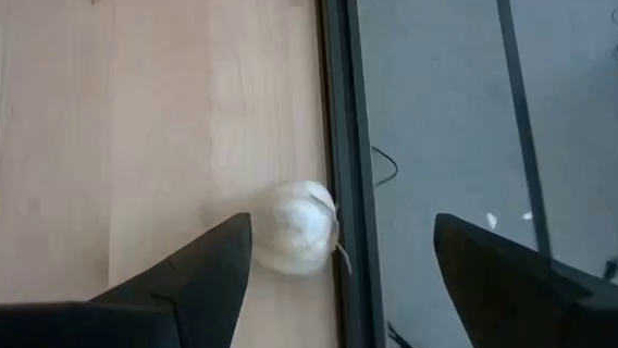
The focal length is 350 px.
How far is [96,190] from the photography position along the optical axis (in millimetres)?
169

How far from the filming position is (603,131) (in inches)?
60.66

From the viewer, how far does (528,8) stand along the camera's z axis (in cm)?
154.2

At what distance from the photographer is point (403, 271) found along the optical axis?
1131 mm

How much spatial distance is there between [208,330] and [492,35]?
1.698 metres

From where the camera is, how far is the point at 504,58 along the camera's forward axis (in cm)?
144.4

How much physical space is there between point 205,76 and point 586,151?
70.94 inches

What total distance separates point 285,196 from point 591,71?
6.564 feet

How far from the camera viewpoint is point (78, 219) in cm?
16.4

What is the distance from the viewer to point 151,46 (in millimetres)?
187

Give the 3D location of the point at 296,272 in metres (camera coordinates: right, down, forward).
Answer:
(-0.006, 0.044, 0.157)

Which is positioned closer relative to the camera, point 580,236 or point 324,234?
point 324,234

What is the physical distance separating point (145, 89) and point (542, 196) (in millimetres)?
1562

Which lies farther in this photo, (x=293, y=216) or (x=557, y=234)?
(x=557, y=234)

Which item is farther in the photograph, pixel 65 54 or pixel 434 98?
pixel 434 98

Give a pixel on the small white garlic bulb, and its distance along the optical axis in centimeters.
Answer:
(292, 227), 15.0 centimeters

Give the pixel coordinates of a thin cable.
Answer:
(395, 169)

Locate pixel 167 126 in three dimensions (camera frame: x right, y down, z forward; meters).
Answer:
(-0.074, -0.025, 0.183)

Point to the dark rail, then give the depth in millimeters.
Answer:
[341,101], 196 millimeters

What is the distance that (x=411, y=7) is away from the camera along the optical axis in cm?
134.6
